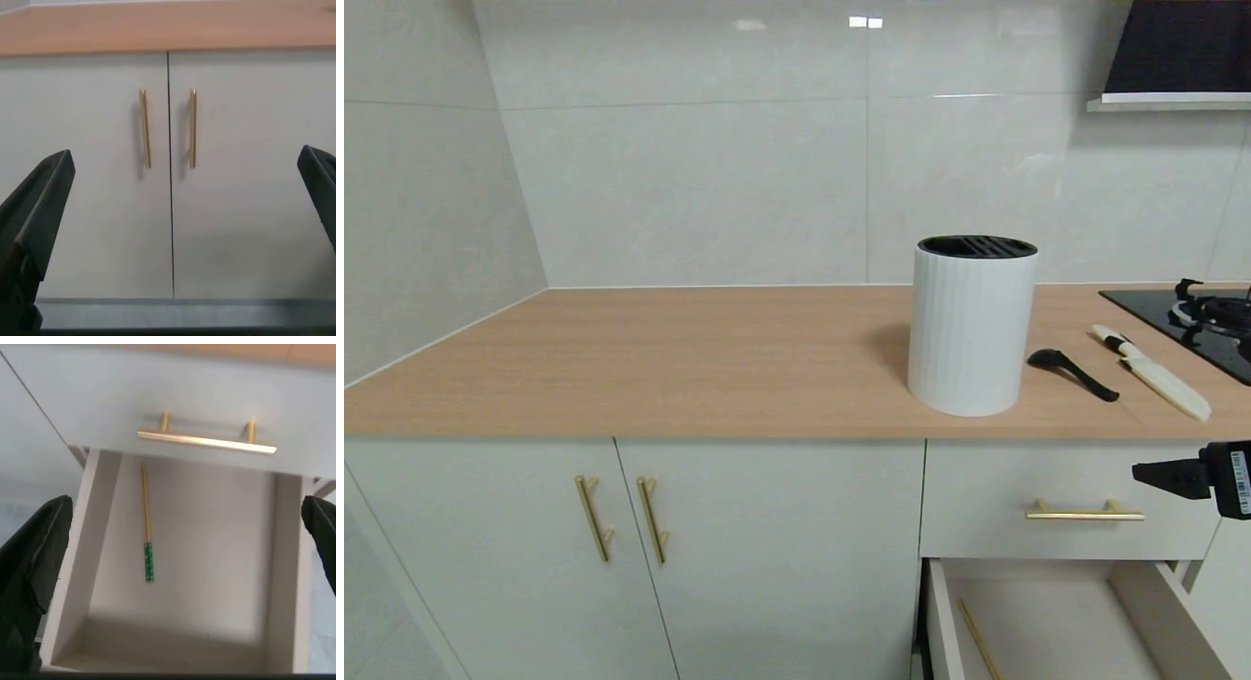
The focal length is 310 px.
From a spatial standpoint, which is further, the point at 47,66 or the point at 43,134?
the point at 43,134

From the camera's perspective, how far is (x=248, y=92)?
50.0cm

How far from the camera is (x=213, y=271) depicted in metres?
0.77

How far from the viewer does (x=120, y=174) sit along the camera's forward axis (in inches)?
23.55

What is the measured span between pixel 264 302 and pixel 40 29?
0.90m

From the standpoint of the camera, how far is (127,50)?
46.0 cm

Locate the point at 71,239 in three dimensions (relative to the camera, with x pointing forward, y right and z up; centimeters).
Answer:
(70.5, -22.4, -16.6)

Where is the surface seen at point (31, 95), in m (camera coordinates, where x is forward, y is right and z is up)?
(0.508, -0.227, 0.121)

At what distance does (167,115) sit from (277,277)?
0.54 metres

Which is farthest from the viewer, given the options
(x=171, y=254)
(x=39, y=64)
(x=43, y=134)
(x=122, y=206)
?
(x=171, y=254)

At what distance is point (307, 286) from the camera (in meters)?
0.80

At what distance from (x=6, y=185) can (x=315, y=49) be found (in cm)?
61.1

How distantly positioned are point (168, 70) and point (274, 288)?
2.117ft

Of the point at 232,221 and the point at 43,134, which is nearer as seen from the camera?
the point at 43,134

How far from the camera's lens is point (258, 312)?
886 millimetres

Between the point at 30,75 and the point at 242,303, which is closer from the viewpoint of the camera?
the point at 30,75

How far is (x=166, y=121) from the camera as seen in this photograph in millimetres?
532

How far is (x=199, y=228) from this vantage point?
681 millimetres

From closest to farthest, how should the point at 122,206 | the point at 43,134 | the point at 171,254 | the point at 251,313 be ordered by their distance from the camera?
1. the point at 43,134
2. the point at 122,206
3. the point at 171,254
4. the point at 251,313

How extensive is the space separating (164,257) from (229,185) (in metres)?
0.26

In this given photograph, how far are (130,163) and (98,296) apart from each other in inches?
17.89

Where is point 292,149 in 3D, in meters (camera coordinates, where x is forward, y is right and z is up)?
(0.563, 0.231, 0.034)

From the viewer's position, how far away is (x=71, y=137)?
0.55 meters
